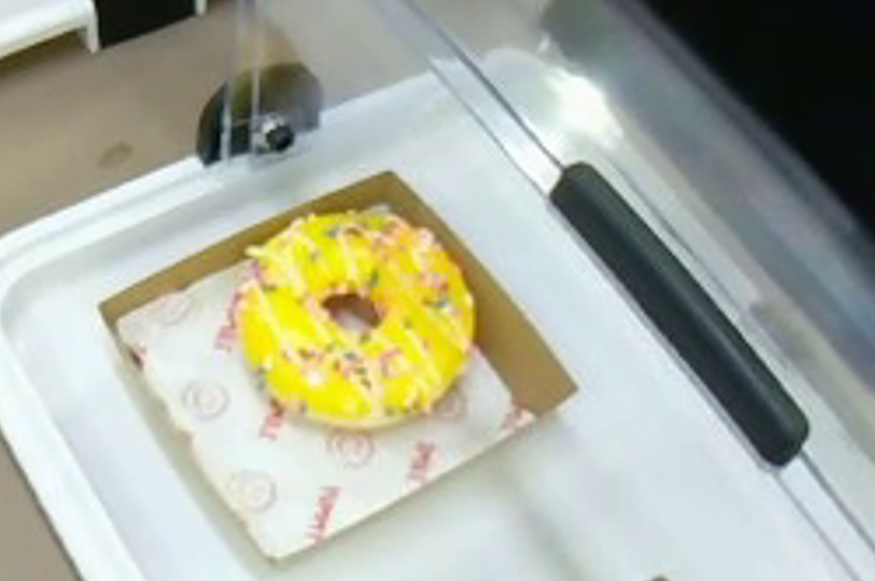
[INFO] the yellow donut grip opening: 9.2 centimetres.
[INFO] the yellow donut distance from lens: 48.5 centimetres.
